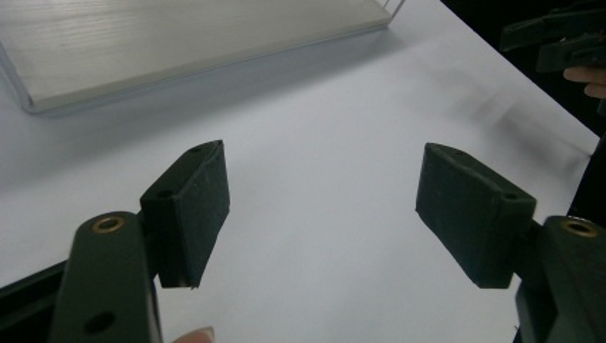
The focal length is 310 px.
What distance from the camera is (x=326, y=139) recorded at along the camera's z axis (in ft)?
0.884

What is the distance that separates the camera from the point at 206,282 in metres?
0.176

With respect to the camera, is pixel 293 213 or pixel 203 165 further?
pixel 293 213

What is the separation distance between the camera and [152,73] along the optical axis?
0.223 m

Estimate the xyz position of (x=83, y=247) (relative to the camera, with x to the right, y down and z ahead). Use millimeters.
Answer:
(-46, 16, 64)

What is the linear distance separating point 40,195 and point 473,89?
46.3 centimetres

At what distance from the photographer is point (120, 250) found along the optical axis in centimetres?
6.3

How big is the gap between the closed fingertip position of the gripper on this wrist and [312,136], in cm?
16.0

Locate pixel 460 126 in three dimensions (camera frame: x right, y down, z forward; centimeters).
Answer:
(18.1, -5.2, 35.5)

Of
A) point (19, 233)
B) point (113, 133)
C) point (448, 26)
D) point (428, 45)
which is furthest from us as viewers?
point (448, 26)

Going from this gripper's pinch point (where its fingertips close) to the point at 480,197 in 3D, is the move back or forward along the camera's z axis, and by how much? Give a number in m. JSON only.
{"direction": "back", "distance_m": 0.028}

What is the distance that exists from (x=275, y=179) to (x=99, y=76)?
0.136m

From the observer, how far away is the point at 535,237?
0.243 ft

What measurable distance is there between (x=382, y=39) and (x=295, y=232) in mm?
299

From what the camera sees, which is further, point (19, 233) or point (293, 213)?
point (293, 213)

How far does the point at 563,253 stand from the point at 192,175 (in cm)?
8.5

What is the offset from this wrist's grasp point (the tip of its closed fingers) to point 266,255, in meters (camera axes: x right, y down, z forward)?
(-0.028, 0.057, 0.089)

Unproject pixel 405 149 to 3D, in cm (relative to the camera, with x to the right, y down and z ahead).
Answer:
(9.8, -2.2, 29.9)

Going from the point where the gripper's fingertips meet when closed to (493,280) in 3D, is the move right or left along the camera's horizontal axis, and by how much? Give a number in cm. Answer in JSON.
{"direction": "right", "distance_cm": 4.6}

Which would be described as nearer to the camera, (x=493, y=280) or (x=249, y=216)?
(x=493, y=280)

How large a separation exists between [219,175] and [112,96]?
16.5cm

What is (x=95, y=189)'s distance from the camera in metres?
0.180

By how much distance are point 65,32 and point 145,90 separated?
6.2 cm

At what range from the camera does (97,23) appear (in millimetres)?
227

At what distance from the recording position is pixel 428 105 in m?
0.354

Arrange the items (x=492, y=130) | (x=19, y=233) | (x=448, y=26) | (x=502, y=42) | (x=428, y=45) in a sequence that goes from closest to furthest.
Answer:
(x=19, y=233)
(x=502, y=42)
(x=492, y=130)
(x=428, y=45)
(x=448, y=26)

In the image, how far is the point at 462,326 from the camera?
22.0 cm
